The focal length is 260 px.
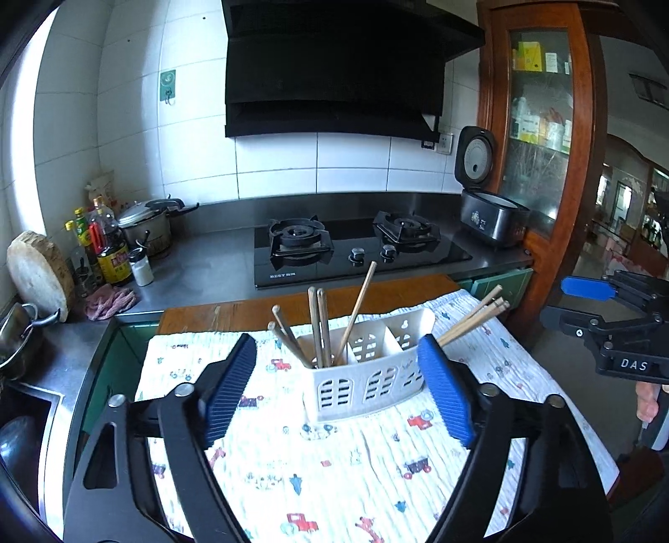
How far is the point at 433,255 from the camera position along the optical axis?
0.864m

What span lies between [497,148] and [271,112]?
1.071m

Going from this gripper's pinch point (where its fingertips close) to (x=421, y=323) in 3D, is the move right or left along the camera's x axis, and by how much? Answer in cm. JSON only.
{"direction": "right", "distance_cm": 12.6}

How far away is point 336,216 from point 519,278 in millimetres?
844

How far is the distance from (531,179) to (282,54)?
3.909 feet

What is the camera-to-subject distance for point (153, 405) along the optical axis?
0.063 metres

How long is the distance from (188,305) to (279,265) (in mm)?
300

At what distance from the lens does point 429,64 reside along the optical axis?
77.7 cm

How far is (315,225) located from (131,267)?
667 mm

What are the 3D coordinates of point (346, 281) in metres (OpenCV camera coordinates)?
(0.024, 0.031, 0.712)

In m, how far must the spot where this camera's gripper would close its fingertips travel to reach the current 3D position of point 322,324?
0.101

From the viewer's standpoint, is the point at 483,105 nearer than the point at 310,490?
No

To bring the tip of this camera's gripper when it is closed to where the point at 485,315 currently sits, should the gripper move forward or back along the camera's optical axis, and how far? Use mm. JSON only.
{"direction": "forward", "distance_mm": 136}

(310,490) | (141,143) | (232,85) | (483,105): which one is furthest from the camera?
(483,105)

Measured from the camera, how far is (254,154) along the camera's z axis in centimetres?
91.0

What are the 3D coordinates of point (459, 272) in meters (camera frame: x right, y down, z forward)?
(0.400, 0.008, 0.780)

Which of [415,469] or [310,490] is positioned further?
[415,469]

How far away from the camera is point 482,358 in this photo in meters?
0.444

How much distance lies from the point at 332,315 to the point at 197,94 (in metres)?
0.948

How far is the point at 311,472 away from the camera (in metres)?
0.265

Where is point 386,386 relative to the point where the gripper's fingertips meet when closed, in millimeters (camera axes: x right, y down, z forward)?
(68, 126, 195)

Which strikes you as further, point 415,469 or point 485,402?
point 415,469

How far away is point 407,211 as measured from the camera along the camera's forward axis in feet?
3.941

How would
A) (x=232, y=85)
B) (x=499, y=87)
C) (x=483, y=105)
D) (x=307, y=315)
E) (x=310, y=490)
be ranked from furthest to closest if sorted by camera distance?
(x=483, y=105) → (x=499, y=87) → (x=232, y=85) → (x=307, y=315) → (x=310, y=490)

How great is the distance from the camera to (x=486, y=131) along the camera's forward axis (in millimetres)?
923

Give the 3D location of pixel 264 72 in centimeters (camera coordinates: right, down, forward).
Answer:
(-25.5, -69.0, 67.6)

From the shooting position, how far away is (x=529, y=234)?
0.932 m
